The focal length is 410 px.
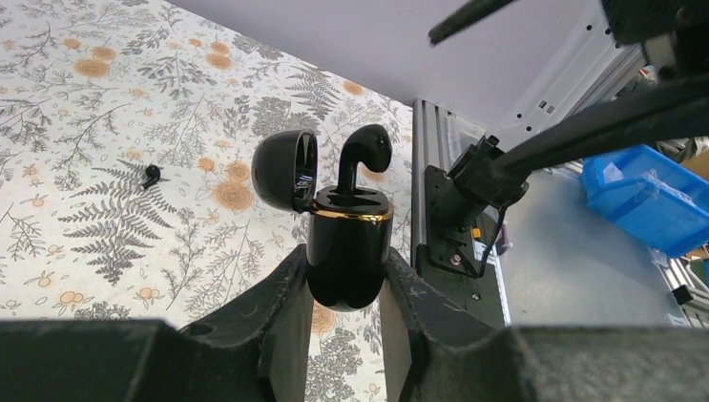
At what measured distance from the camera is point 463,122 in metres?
0.836

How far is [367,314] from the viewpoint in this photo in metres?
0.451

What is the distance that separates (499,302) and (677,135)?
0.455m

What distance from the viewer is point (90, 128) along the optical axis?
0.467 meters

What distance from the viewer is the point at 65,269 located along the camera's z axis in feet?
1.171

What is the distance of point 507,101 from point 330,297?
2.644 feet

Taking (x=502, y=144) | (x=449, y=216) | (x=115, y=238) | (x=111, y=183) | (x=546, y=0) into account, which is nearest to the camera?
(x=115, y=238)

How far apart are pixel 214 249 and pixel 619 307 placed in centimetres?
60.8

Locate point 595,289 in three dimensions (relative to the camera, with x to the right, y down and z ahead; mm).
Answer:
(379, 139, 642)

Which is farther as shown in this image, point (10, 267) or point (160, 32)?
point (160, 32)

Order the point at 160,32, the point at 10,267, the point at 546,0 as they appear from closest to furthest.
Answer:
the point at 10,267 < the point at 160,32 < the point at 546,0

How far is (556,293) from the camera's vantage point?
0.597m

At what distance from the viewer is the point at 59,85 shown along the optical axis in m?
0.489

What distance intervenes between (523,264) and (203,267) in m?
0.450

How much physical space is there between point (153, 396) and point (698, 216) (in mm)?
935

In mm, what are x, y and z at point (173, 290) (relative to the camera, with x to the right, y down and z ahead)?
(-171, 84, 383)

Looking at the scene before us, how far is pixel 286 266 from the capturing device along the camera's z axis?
0.117m

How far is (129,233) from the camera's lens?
403 mm

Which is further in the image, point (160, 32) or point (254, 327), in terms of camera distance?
point (160, 32)

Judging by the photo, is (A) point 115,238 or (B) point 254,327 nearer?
(B) point 254,327

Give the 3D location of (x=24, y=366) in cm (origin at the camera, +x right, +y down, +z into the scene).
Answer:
(-2.6, 1.3, 3.2)

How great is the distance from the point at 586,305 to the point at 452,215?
25.0 cm

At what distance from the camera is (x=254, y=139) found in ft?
1.843
